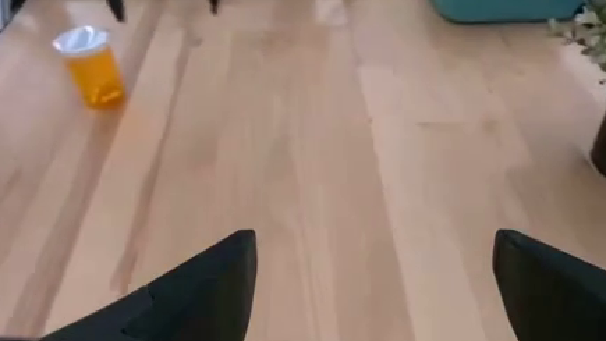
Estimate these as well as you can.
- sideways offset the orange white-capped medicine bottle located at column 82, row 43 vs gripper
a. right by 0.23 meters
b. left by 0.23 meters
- b.
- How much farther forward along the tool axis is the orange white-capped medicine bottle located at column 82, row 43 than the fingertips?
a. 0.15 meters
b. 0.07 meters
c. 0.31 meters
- c.
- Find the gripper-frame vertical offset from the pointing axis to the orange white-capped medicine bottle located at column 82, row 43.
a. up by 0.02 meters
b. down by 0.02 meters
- a.
